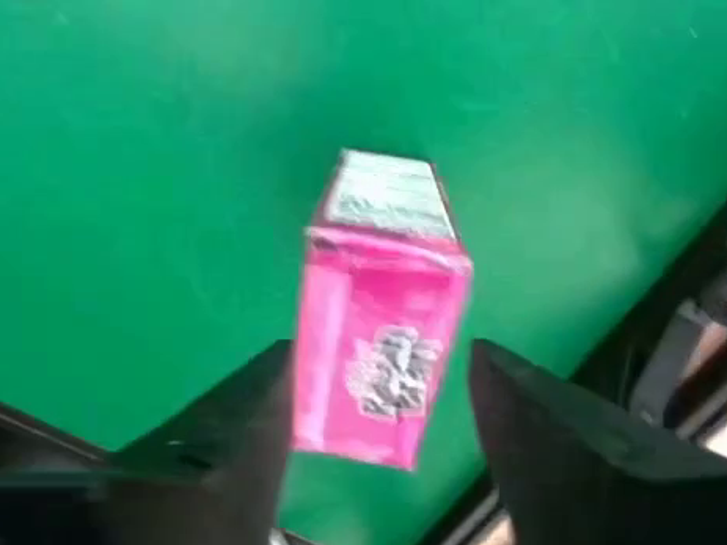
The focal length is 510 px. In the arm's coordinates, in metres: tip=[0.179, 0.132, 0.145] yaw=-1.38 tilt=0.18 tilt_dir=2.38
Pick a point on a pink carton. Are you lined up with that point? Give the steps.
Pink carton: pixel (388, 261)
Going straight down, the gripper lands at: (399, 310)
Offset right in the picture ≈ -0.004 m
Offset up in the picture ≈ 0.013 m
Picture right, in the arm's axes = (cos(yaw), sin(yaw)) = (cos(-1.38), sin(-1.38)) = (0.190, -0.982)
Picture up, in the arm's axes = (-sin(yaw), cos(yaw)) = (0.982, 0.190)
Move = offset right × picture right + offset up × picture up = -0.004 × (0.190, -0.982) + 0.013 × (0.982, 0.190) = (0.012, 0.006) m
Target = tip + move = (0.179, 0.132) + (0.012, 0.006) = (0.191, 0.138) m
Distance to move = √(0.012² + 0.006²) = 0.013 m
Lined up (within 0.02 m)? 0.013 < 0.02, so yes
